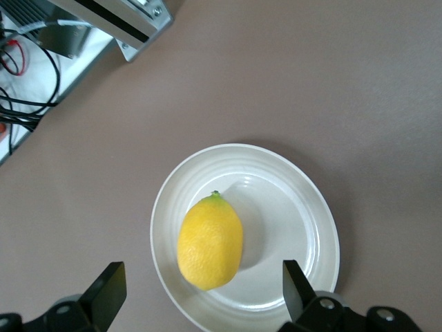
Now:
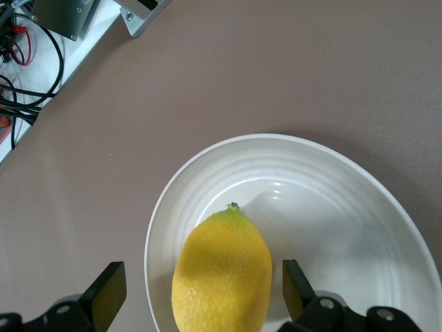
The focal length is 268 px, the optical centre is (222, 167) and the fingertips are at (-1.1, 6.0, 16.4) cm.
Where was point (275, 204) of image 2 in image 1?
[243, 190]
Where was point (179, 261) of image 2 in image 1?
[181, 230]
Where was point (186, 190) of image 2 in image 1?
[180, 183]
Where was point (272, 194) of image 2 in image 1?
[241, 184]
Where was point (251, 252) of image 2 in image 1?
[229, 221]
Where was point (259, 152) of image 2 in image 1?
[232, 155]
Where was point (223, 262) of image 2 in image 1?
[211, 228]
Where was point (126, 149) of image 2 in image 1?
[126, 152]
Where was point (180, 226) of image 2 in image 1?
[175, 210]
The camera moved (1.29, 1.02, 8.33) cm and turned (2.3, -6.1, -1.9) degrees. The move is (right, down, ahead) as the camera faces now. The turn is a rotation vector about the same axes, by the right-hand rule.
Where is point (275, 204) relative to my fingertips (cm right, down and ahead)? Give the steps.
Same point in image 1: (243, 190)
Lens distortion: small
Corrected for the turn = (243, 190) rotated by (-2.3, 6.1, 1.9) degrees = (271, 202)
Shift in x = 271 - 275 = -4 px, too small to triangulate
Estimated depth ~ 19.0 cm
Right of the camera = (x - centre x) * depth / focal length = (275 - 222) * 19.0 / 268 = 3.8 cm
Down from the camera = (y - centre y) * depth / focal length = (204 - 167) * 19.0 / 268 = 2.6 cm
From the fingertips = (right, down, depth) - fingertips = (3.8, 2.6, 19.0) - (-1.1, 6.0, 16.4) = (4.9, -3.4, 2.6) cm
Would the fingertips close on that exact spot? no
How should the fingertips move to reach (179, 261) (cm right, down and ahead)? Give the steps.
Same point in image 1: (181, 230)
Lens distortion: small
Corrected for the turn = (181, 230) rotated by (-2.3, 6.1, 1.9) degrees = (207, 240)
Shift in x = 207 - 179 = 28 px
Pixels from centre = 207 - 222 = -15 px
Depth = (focal length * move right - pixels from centre * move ahead) / shift = (268 * 1.29 - (-15) * 8.33) / 28 = (345.72 - (-124.95)) / 28 = 470.67 / 28 = 16.8 cm
Right of the camera = (x - centre x) * depth / focal length = (179 - 222) * 16.8 / 268 = -2.7 cm
Down from the camera = (y - centre y) * depth / focal length = (261 - 167) * 16.8 / 268 = 5.9 cm
From the fingertips = (right, down, depth) - fingertips = (-2.7, 5.9, 16.8) - (-1.1, 6.0, 16.4) = (-1.6, -0.1, 0.4) cm
Would the fingertips close on that exact spot? yes
